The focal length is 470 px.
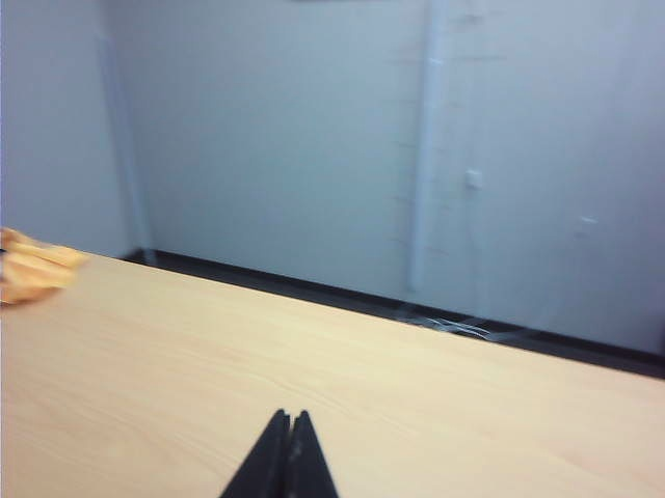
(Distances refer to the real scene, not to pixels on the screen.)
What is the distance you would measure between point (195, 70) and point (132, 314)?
1729 mm

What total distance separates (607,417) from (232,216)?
220.0 cm

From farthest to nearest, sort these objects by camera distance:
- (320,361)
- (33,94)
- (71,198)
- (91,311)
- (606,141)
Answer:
(71,198) > (33,94) > (606,141) > (91,311) > (320,361)

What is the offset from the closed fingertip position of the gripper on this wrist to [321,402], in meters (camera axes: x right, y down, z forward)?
(-0.014, 0.170, 0.537)

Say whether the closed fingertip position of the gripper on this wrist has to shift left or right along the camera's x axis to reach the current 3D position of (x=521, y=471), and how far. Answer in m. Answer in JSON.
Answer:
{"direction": "right", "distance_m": 0.213}

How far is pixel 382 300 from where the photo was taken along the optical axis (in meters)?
2.391

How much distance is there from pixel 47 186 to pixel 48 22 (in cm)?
72.1

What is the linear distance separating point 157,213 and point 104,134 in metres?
0.518

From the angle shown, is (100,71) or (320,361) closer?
(320,361)

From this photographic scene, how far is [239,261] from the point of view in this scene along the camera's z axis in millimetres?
2700

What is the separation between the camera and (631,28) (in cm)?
152.5

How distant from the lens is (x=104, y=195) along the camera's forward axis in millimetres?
2551

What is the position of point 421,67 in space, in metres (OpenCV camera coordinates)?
(0.321, -0.697, 1.839)

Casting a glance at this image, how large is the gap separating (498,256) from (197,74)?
5.313ft

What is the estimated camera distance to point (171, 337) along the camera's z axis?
2.541ft

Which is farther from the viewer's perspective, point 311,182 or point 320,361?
point 311,182

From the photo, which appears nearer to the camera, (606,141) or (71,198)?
(606,141)

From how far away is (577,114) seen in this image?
1.688m

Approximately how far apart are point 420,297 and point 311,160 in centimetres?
84.0

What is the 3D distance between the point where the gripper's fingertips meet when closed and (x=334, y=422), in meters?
0.536

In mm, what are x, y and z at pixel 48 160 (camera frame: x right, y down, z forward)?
(-1345, -405, 2201)

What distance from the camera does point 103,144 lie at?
2467 mm

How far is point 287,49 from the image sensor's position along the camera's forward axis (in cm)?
202.5

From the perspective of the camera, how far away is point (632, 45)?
5.061 feet

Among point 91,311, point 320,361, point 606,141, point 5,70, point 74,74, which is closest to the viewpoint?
point 320,361

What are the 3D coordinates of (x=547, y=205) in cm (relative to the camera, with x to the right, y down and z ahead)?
(81.3, -16.2, 184.9)

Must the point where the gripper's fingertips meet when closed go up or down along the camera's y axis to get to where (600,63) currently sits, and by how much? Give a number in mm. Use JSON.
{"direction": "up", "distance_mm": 658}
